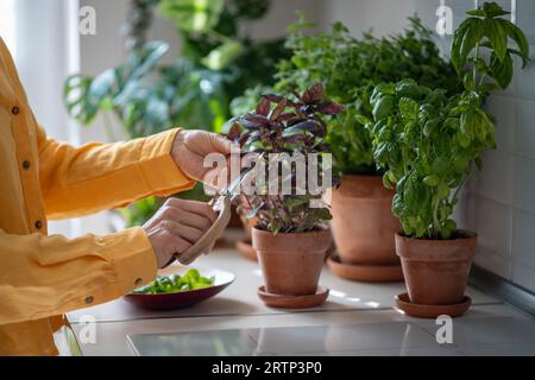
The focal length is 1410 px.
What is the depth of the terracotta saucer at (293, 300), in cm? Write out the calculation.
Endpoints: (258, 296), (328, 296)
Actual size ≈ 11.4 cm
Size in the image = 328 - 258 = 70 px
Distance = focal length · actual size / size in the image = 1410 · 11.4 / 70 = 229.6 cm
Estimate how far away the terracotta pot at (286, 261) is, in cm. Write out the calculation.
Endpoints: (251, 241), (330, 241)
Actual size ≈ 12.9 cm
Size in the image = 330 - 251 = 79 px
Distance = focal length · actual size / size in the image = 1410 · 12.9 / 79 = 230.2 cm
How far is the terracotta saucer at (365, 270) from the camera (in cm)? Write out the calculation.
Endpoints: (327, 265), (403, 277)
Actual size ≈ 13.5 cm
Size in the image = √((403 - 327)² + (277 - 265)²) = 77 px
Distance = focal length · actual size / size in the image = 1410 · 13.5 / 77 = 247.2 cm
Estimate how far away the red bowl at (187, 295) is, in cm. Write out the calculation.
Endpoints: (133, 304), (229, 272)
Actual size ≈ 16.6 cm
Size in the image = √((229 - 133)² + (304 - 272)²) = 101 px
Distance = focal length · actual size / size in the image = 1410 · 16.6 / 101 = 231.7 cm
